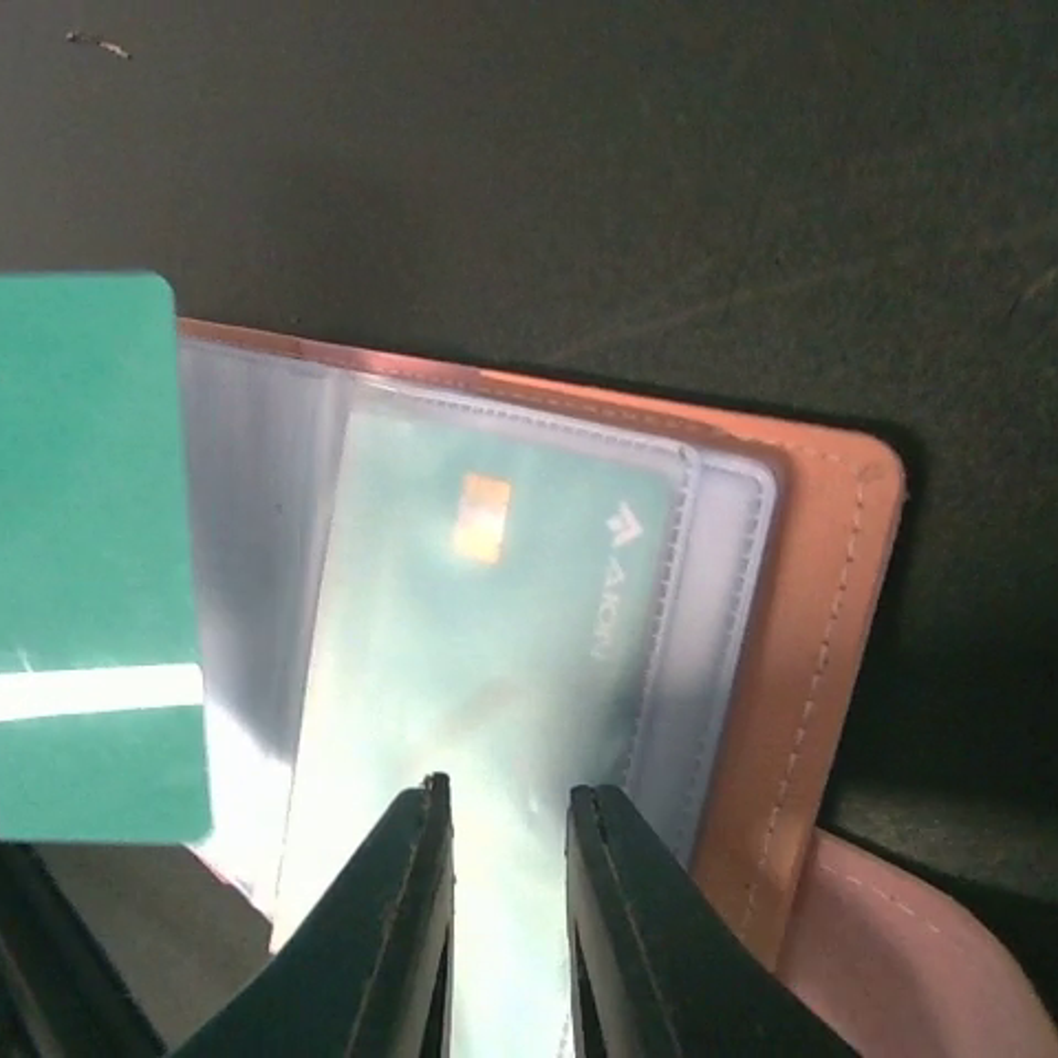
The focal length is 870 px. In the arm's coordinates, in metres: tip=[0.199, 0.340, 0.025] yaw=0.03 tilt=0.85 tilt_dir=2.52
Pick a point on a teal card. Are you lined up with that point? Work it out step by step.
Teal card: pixel (31, 695)
Going straight down, the gripper lands at: (566, 811)
Offset right in the image ≈ -0.074 m
Offset up in the image ≈ 0.010 m
Image right, in the arm's axes = (cos(yaw), sin(yaw)) = (cos(0.03), sin(0.03)) = (1.000, 0.030)
Image up, in the arm's axes = (-sin(yaw), cos(yaw)) = (-0.030, 1.000)
Move = offset right * image right + offset up * image up = -0.074 * (1.000, 0.030) + 0.010 * (-0.030, 1.000) = (-0.074, 0.008) m
New position = tip + move = (0.199, 0.340) + (-0.074, 0.008) = (0.125, 0.348) m
Distance to move = sqrt((-0.074)^2 + 0.008^2) = 0.074 m
Lined up (within 0.02 m)? 0.074 >= 0.02, so no
